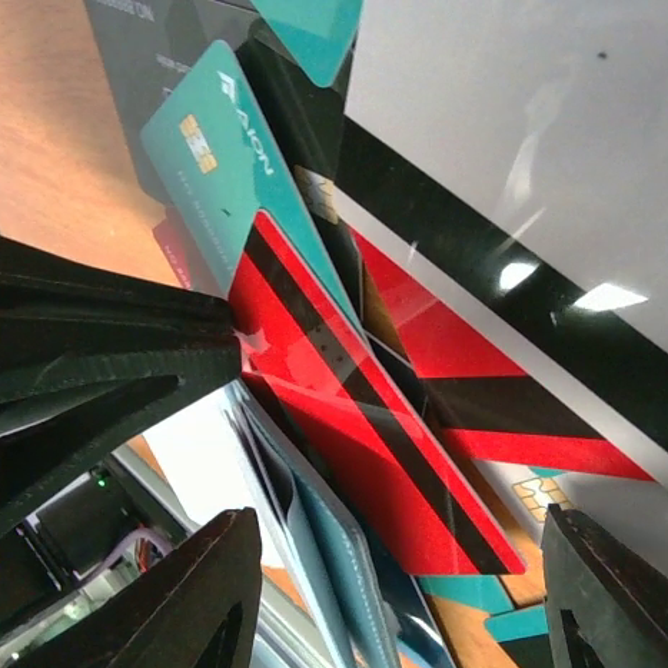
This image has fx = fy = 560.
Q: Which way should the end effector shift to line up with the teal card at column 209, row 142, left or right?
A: To reach the teal card at column 209, row 142, the hand has to go left.
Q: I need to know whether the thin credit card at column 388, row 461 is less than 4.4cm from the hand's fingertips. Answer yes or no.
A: yes
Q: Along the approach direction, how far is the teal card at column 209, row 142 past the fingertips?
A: Measured along the approach axis, the fingertips are short of the teal card at column 209, row 142 by 4.4cm.
